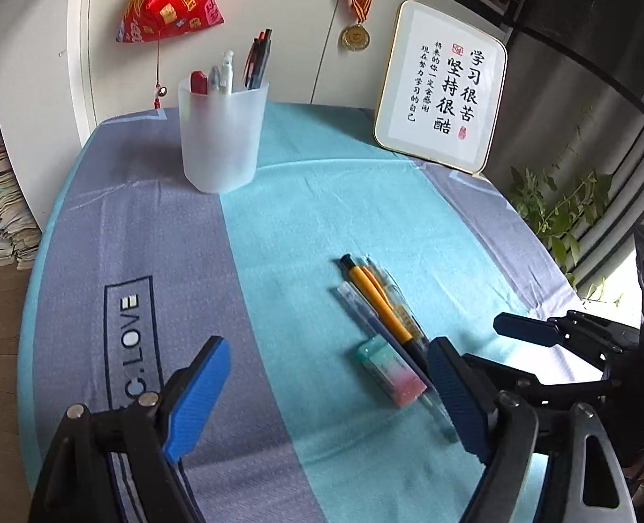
Ranking pixel x=338, y=477 and pixel x=342, y=214 by distance from the camera, which comes out farther?
pixel x=342, y=214
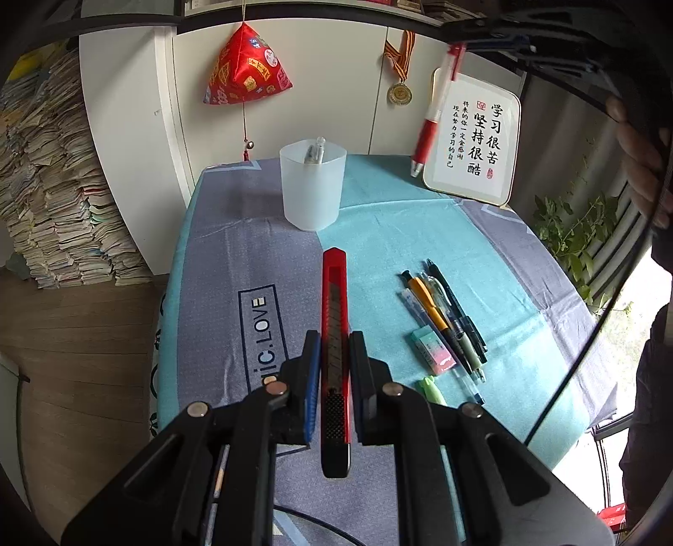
Ranking pixel x=292, y=266 and pixel x=156, y=217 by distance from the camera, which comes out farther?
pixel x=156, y=217
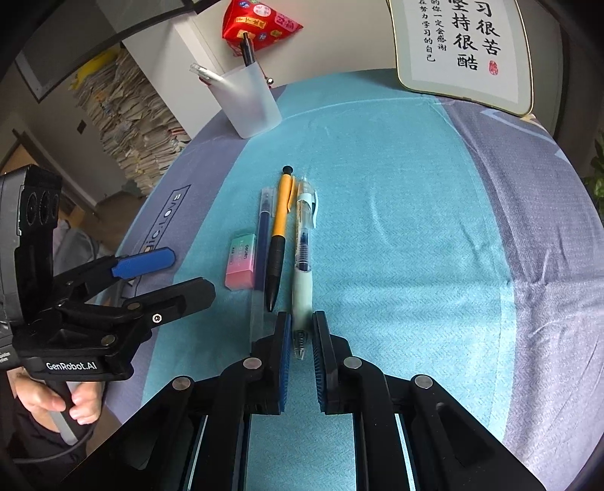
Ranking pixel x=181, y=252 and pixel x=460, y=184 by distance from the camera, which comes out farther?
pixel x=181, y=252
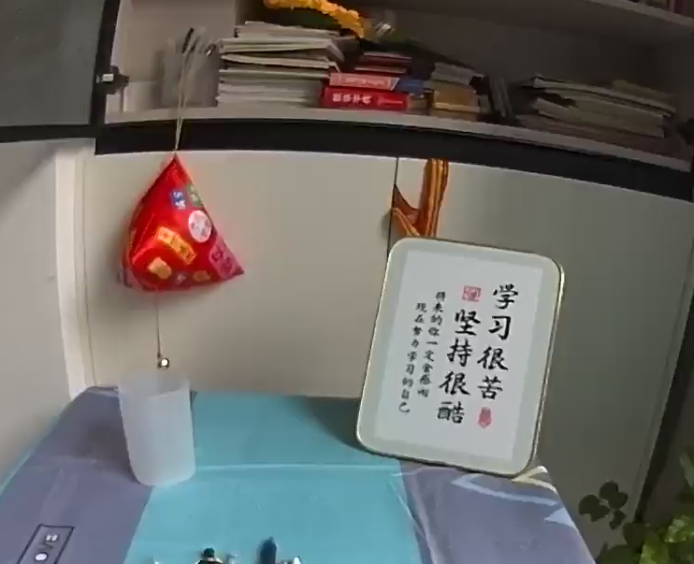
Ranking pixel x=412, y=356 and pixel x=163, y=170 by distance from the camera, which comes out farther?
pixel x=163, y=170
